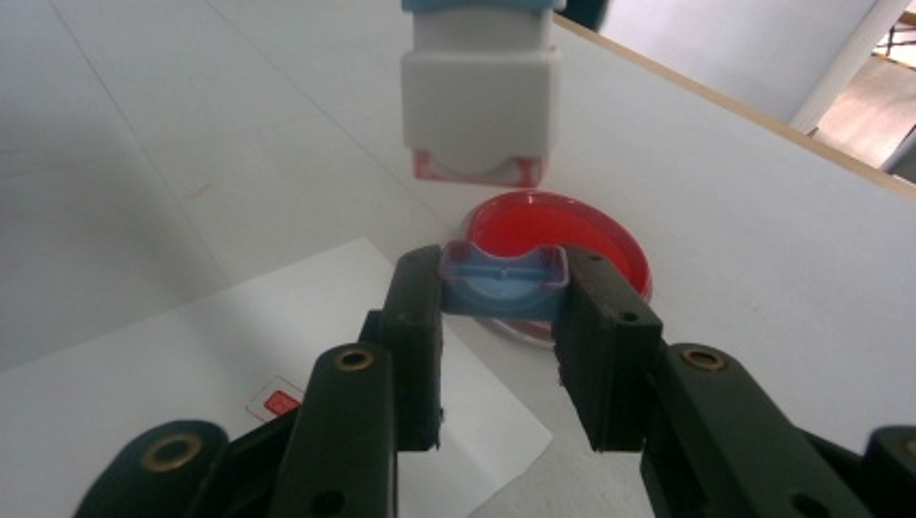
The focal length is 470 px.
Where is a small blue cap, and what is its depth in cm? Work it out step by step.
Location: (502, 283)
Edges: (440, 277), (568, 286)
Size in pixels = sqrt((568 - 440)^2 + (286 - 277)^2) = 128 px
Physical size ≈ 2.2 cm
Depth = focal length * physical size / size in pixels = 470 * 2.2 / 128 = 8.1 cm
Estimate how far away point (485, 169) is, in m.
0.08
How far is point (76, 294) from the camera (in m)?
0.15
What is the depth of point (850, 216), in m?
0.28
